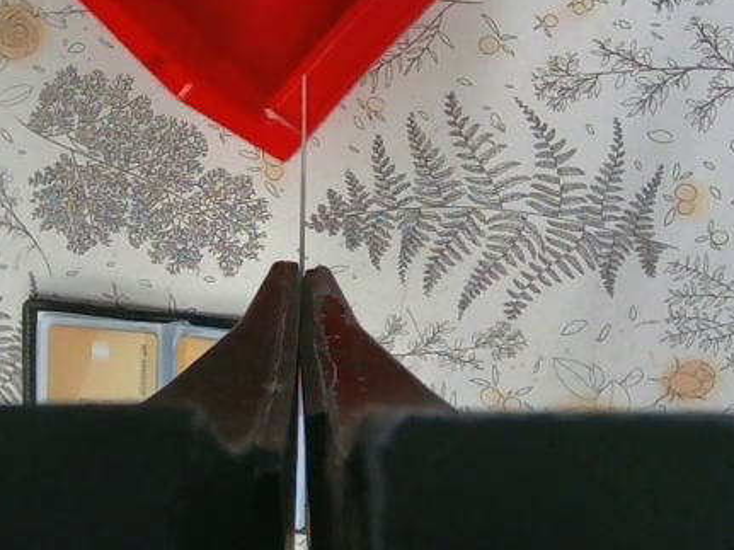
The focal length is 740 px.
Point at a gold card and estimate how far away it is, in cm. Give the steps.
Pixel: (101, 360)
Opposite edges: (48, 363), (156, 367)
Apparent size = √((156 − 48)² + (367 − 363)²) = 108 px
Physical size ≈ 5.4 cm
Distance from the camera = focal length × physical size / apparent size = 740 × 5.4 / 108 = 37.0 cm
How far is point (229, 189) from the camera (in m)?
0.35
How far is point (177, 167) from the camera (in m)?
0.35
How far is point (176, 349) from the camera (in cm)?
35.1
